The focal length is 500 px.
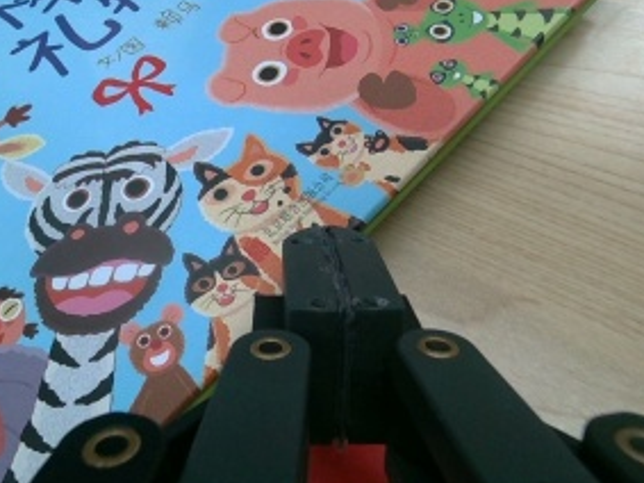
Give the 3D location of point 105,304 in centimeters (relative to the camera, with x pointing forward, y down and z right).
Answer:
(10.6, 1.4, -4.8)

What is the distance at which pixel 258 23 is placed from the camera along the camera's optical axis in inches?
5.80

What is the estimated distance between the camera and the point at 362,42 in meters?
0.140

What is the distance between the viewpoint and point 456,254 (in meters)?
0.129

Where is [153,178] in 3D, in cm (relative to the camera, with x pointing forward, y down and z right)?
(12.2, -1.6, -4.3)

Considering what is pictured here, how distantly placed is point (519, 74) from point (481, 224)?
0.041m

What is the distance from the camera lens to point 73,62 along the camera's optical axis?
147 mm

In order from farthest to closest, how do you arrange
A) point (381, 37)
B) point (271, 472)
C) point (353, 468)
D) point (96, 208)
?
point (381, 37), point (96, 208), point (353, 468), point (271, 472)

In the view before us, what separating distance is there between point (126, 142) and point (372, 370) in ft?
0.304

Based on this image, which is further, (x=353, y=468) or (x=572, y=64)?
(x=572, y=64)

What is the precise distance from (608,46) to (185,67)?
0.426 feet

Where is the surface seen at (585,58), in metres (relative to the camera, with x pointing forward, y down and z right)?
(0.158, -0.056, 0.081)

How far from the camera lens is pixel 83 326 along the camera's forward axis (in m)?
0.104

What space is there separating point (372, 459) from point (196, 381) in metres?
0.036

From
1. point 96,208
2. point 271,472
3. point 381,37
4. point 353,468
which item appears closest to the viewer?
point 271,472

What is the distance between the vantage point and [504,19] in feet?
0.456

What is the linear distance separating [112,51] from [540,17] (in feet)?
0.407

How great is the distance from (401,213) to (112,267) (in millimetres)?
76

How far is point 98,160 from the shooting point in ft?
0.416

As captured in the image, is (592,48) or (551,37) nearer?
(551,37)

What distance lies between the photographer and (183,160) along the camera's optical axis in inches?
4.90

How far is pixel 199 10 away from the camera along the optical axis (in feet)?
0.502

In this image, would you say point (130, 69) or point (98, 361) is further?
point (130, 69)
